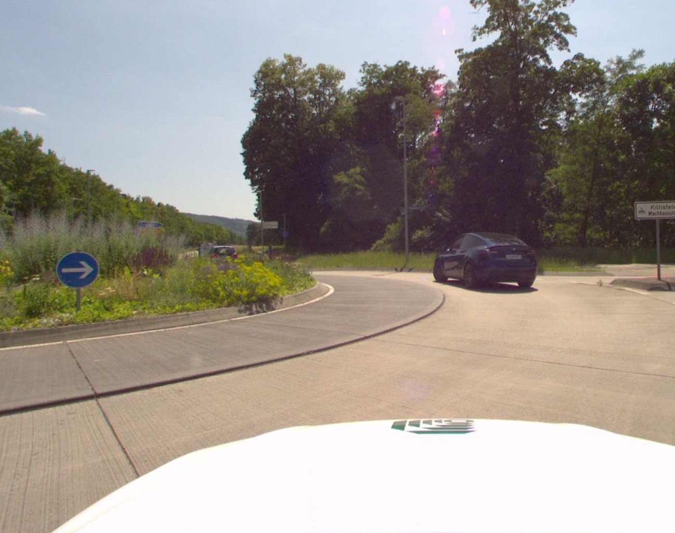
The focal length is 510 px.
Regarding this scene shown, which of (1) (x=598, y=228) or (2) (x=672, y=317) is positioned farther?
(1) (x=598, y=228)

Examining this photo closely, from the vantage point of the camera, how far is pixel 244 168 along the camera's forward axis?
57.2 m

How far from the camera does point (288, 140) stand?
5408cm

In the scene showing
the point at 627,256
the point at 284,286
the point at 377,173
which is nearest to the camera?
the point at 284,286

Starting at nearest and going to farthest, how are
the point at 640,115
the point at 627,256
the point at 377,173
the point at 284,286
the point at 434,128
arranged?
1. the point at 284,286
2. the point at 627,256
3. the point at 640,115
4. the point at 434,128
5. the point at 377,173

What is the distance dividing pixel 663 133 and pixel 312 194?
36550mm

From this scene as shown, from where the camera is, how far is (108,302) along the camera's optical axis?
9.41 metres

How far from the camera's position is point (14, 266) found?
459 inches

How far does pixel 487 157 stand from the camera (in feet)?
104

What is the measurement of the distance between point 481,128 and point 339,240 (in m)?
20.2

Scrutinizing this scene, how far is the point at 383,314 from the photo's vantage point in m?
9.20

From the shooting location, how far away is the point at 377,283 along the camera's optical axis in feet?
51.4

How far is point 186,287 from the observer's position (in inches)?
408

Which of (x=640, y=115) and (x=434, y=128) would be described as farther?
(x=434, y=128)

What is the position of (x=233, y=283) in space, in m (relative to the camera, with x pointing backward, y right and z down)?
(-10.51, -1.94, 0.30)

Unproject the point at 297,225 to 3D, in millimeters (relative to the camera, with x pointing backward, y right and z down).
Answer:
(-59225, -4117, -4715)

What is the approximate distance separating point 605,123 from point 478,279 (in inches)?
1091

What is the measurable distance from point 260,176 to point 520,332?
163 feet

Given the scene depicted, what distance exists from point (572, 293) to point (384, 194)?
144ft

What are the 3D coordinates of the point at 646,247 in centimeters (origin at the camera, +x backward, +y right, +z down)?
(-2950, 1986, -115)

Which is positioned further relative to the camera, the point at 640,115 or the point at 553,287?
the point at 640,115

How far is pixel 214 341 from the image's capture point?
24.2ft

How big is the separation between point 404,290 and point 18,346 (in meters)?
7.84
